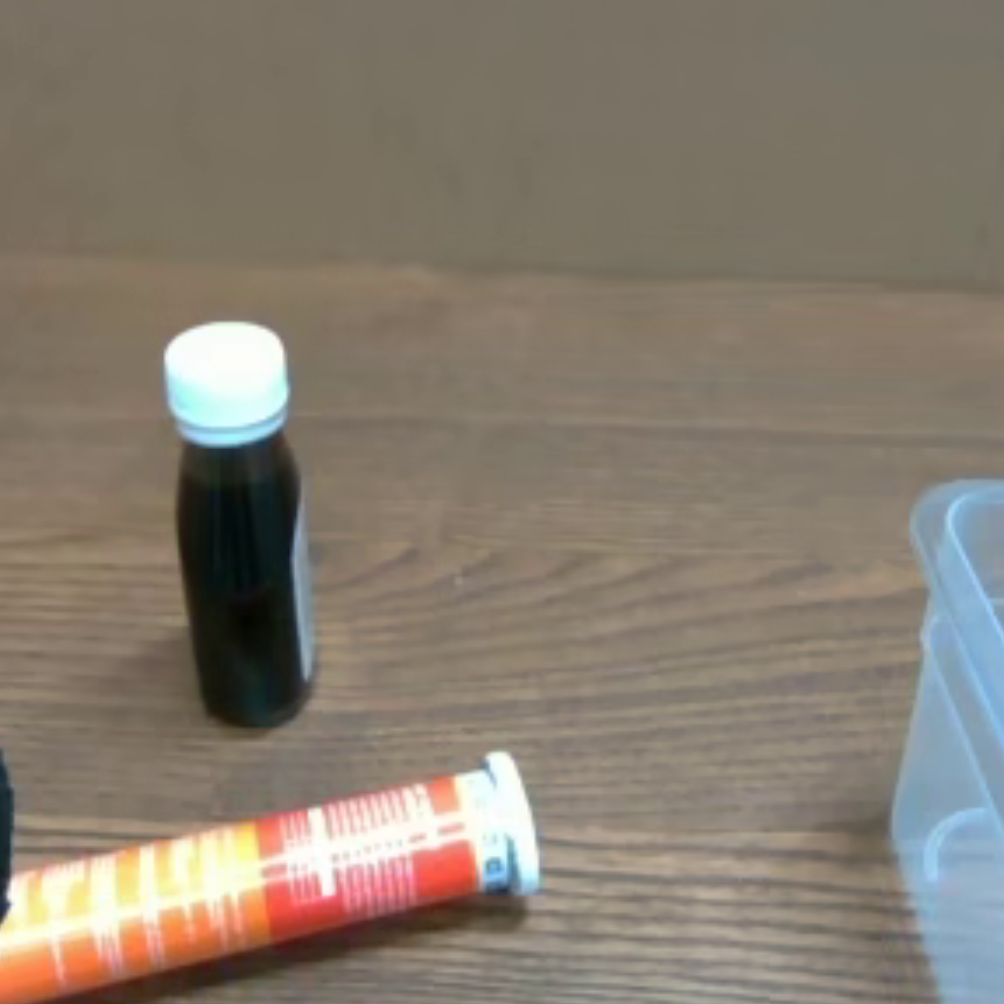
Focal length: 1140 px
Query: For moving the white cap at (222,355) to the bottle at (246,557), state the direction in the image: up or down.
Result: down
Query: Relative to the orange tube at (162,907), where is the white cap at (222,355) along the camera's left/right, up/down and forward/back axes? I need it in millimeters.
Result: 2 millimeters to the right / 123 millimeters up / 38 millimeters forward
Query: Does the white cap at (222,355) measure narrower than 70 millimeters?
Result: yes
